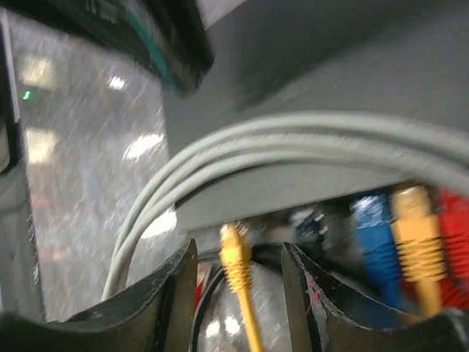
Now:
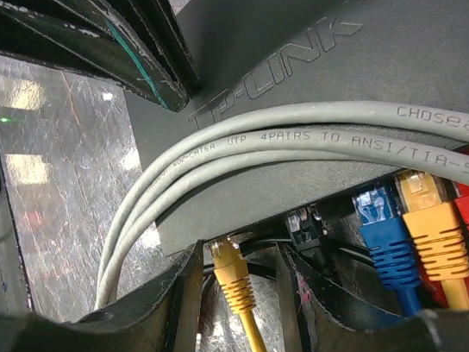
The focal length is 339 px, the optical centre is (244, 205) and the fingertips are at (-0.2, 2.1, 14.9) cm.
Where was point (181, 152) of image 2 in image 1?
[207, 144]
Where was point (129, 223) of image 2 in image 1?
[149, 206]
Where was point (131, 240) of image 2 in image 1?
[149, 220]
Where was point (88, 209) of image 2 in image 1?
[107, 186]
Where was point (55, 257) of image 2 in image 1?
[68, 231]
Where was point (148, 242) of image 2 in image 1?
[165, 222]
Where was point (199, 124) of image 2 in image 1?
[227, 119]
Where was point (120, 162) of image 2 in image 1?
[145, 144]
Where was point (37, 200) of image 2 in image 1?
[55, 175]
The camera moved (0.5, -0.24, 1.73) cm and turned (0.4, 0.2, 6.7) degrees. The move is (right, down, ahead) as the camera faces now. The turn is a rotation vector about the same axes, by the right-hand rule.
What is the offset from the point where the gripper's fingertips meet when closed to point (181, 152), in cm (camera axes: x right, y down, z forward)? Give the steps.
Same point in image 1: (207, 144)
Lens distortion: small
Corrected for the turn = (207, 144) rotated by (-0.4, -0.2, -6.7) degrees = (199, 151)
Disparity in x = 199 - 181 = 18 px
Pixels from centre = 199 - 244 = -45 px
Depth = (focal length · move right - pixels from centre · move ahead) / disparity = (339 · 0.5 - (-45) · 1.73) / 18 = (169.5 - (-77.85)) / 18 = 247.35 / 18 = 13.7 cm
Right of the camera = (x - centre x) · depth / focal length = (181 - 244) · 13.7 / 339 = -2.5 cm
Down from the camera = (y - centre y) · depth / focal length = (152 - 205) · 13.7 / 339 = -2.1 cm
Offset = (right, down, depth) - fingertips = (-2.5, -2.1, 13.7) - (-0.2, 2.1, 14.9) = (-2.3, -4.2, -1.2) cm
Is that point where the fingertips would close? no
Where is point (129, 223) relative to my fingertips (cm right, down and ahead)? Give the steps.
Same point in image 1: (149, 206)
Lens distortion: small
Corrected for the turn = (149, 206) rotated by (-0.4, -0.2, -6.7) degrees = (149, 220)
Disparity in x = 149 - 129 = 20 px
Pixels from centre = 149 - 244 = -95 px
Depth = (focal length · move right - pixels from centre · move ahead) / disparity = (339 · 0.5 - (-95) · 1.73) / 20 = (169.5 - (-164.35)) / 20 = 333.85 / 20 = 16.7 cm
Right of the camera = (x - centre x) · depth / focal length = (129 - 244) · 16.7 / 339 = -5.7 cm
Down from the camera = (y - centre y) · depth / focal length = (223 - 205) · 16.7 / 339 = 0.9 cm
Offset = (right, down, depth) - fingertips = (-5.7, 0.9, 16.7) - (-0.2, 2.1, 14.9) = (-5.5, -1.2, 1.8) cm
Is that point where the fingertips would close? no
